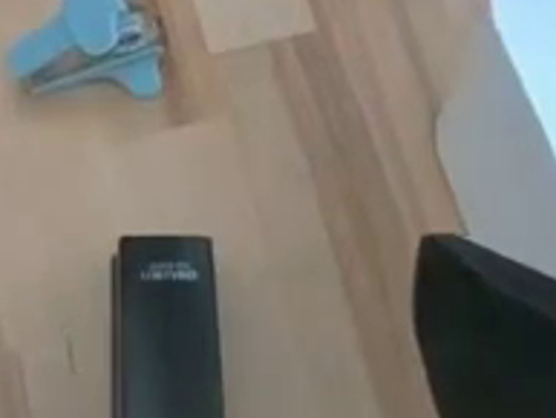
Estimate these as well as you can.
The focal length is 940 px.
(1) Where along the depth axis is point <79, 278>, counting from the camera? No need to be exact.
Solution: 31 centimeters
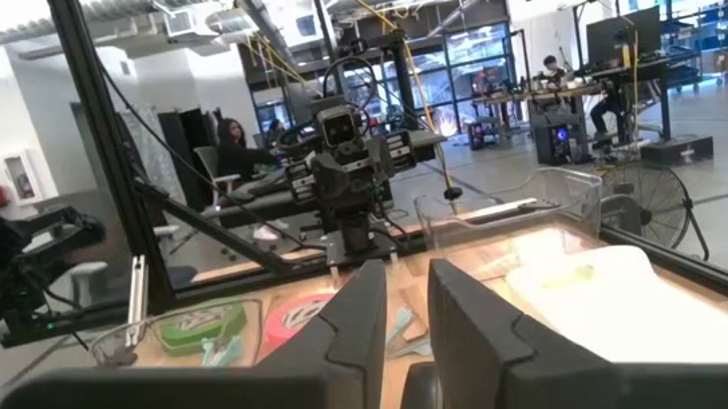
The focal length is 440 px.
(2) Where along the depth axis is point <88, 174>, counting from the camera? No need to be exact.
Solution: 400 centimeters
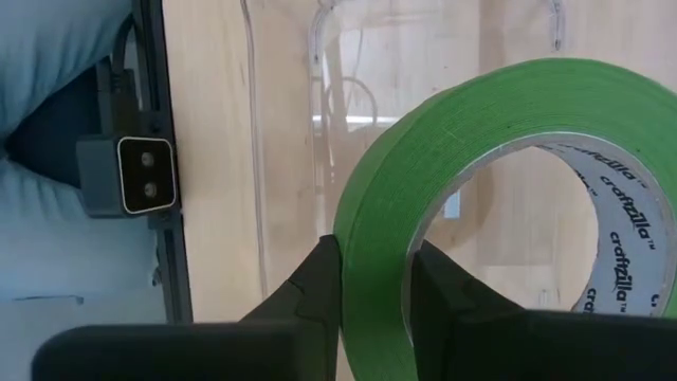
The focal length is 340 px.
(3) Where along the depth axis is point <303, 155>, counting from the camera? No need to be exact.
Solution: 22 centimeters
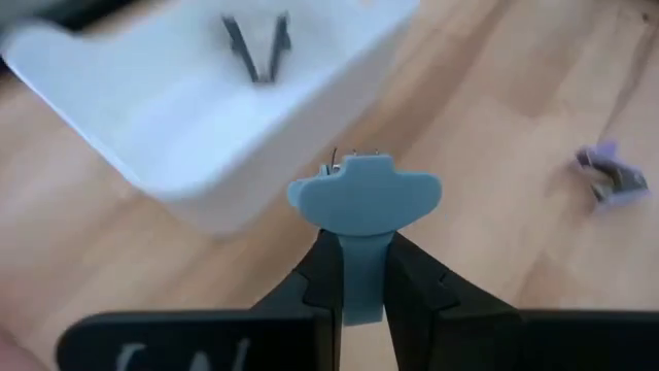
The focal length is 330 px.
(4) Where along the depth axis is point <445, 20>, counting from the camera? No need to be exact.
Solution: 32 centimeters
